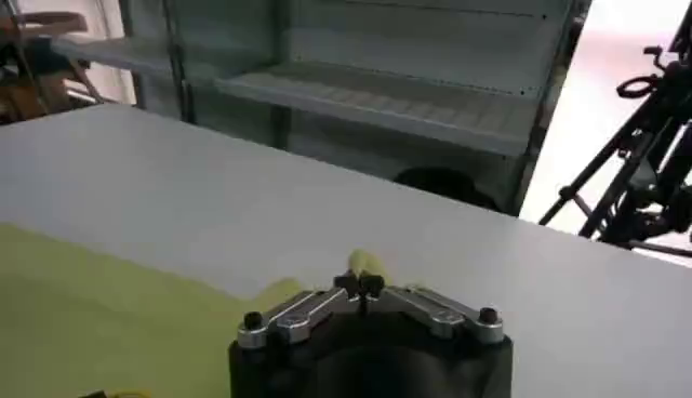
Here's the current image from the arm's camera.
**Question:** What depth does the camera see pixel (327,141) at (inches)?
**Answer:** 54.1 inches

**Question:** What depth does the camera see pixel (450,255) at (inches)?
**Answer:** 12.8 inches

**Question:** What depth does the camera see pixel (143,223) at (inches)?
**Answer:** 13.8 inches

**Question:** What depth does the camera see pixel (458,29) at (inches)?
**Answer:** 40.7 inches

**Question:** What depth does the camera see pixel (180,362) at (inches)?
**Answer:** 8.9 inches

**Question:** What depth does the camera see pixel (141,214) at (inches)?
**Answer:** 14.3 inches

